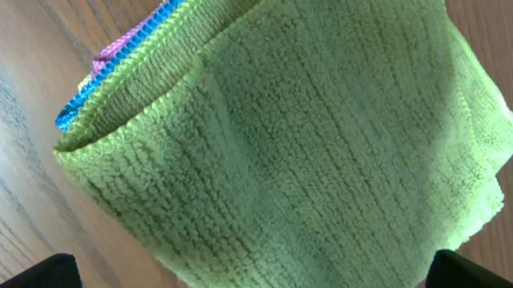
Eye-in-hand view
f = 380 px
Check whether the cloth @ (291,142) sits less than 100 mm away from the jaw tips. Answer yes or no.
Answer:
Yes
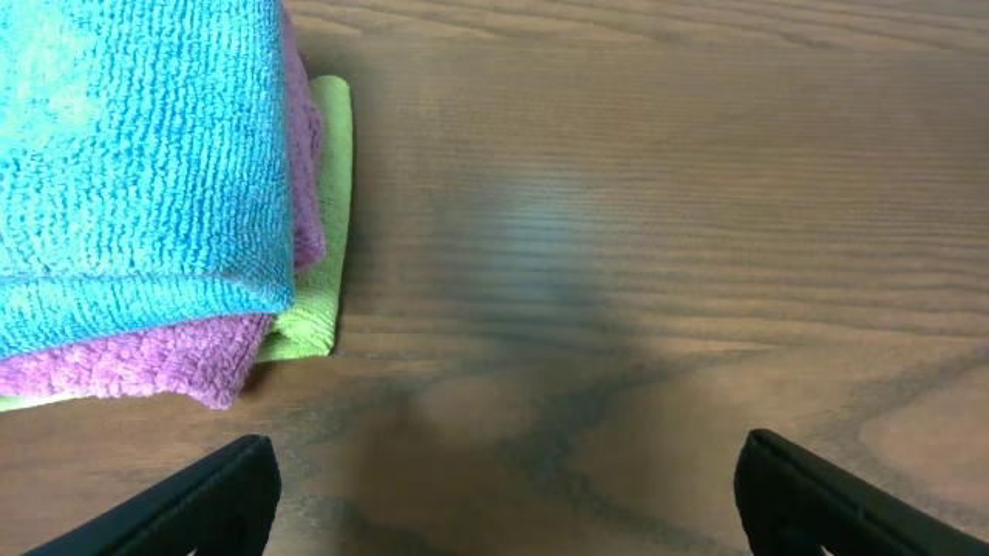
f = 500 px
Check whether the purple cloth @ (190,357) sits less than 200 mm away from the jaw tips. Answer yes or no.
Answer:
Yes
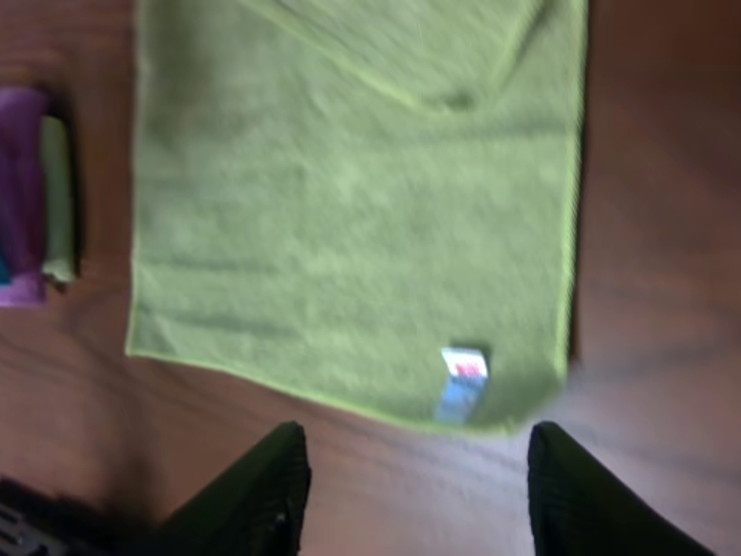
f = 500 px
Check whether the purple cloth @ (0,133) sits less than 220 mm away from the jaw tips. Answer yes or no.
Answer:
No
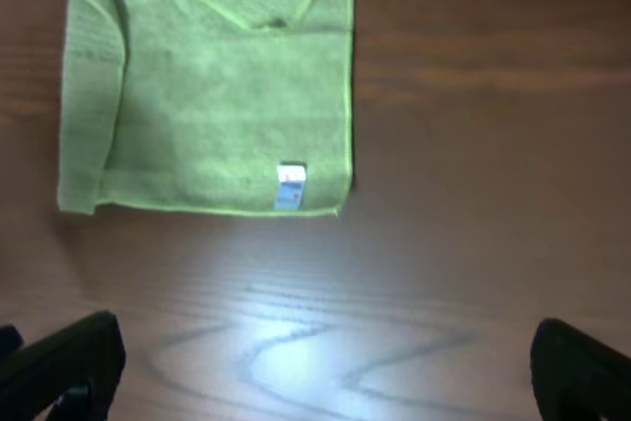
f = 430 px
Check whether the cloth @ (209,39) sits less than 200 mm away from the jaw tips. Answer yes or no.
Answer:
No
